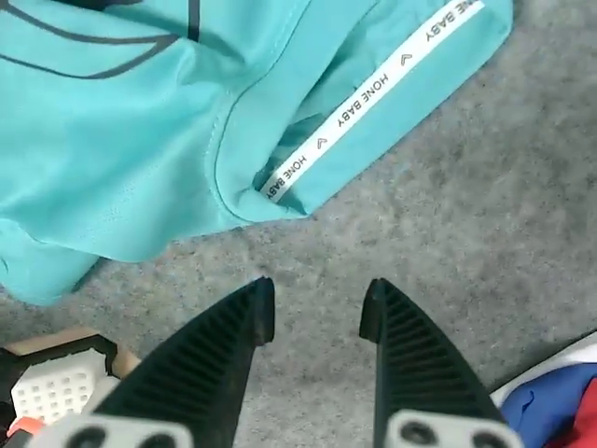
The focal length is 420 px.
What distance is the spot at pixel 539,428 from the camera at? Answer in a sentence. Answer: The spot at pixel 539,428 sits 21.8 cm from the camera.
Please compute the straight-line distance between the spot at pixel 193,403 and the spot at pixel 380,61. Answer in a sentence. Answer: A string stretched from the spot at pixel 193,403 to the spot at pixel 380,61 would measure 14.9 cm.
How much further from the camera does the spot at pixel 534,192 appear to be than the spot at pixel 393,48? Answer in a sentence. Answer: Subtracting the depth of the spot at pixel 393,48 from that of the spot at pixel 534,192 gives 2.7 cm.
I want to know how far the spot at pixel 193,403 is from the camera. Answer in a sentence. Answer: Seen from the camera, the spot at pixel 193,403 lies at a depth of 8.4 cm.
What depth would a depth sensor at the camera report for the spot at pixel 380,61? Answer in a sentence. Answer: The spot at pixel 380,61 is at a depth of 17.7 cm.
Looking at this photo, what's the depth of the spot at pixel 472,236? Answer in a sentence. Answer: The distance between the lens and the spot at pixel 472,236 is 21.3 cm.
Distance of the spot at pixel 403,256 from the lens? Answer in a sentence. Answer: Along the camera's viewing axis, the spot at pixel 403,256 is 21.9 cm out.
